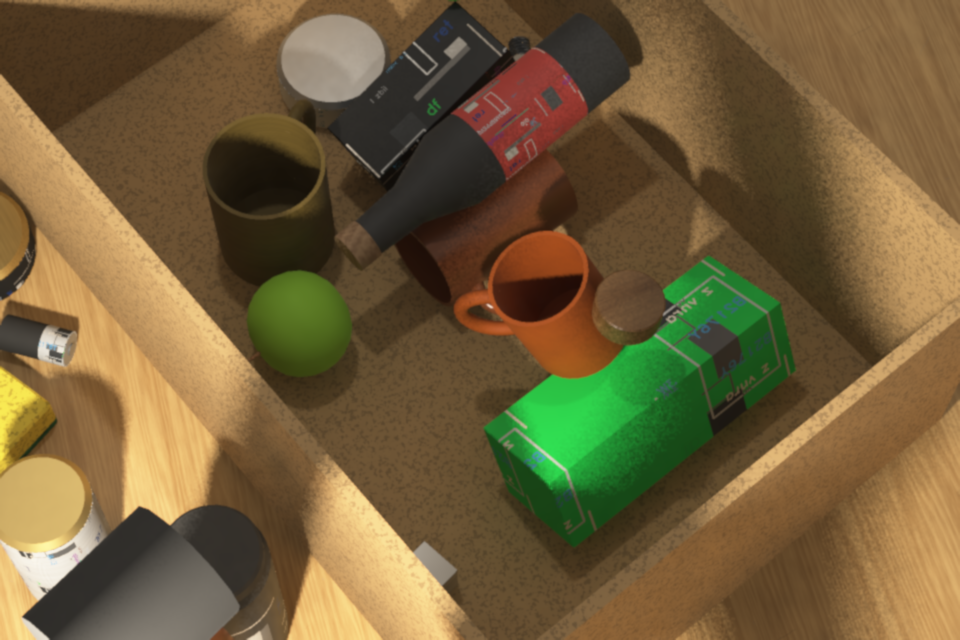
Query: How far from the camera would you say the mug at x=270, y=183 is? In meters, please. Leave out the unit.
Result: 1.52
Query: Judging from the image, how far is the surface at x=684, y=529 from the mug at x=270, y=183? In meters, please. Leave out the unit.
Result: 0.49
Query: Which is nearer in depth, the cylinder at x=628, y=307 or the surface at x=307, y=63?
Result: cylinder at x=628, y=307
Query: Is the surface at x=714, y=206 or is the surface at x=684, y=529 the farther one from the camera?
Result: surface at x=714, y=206
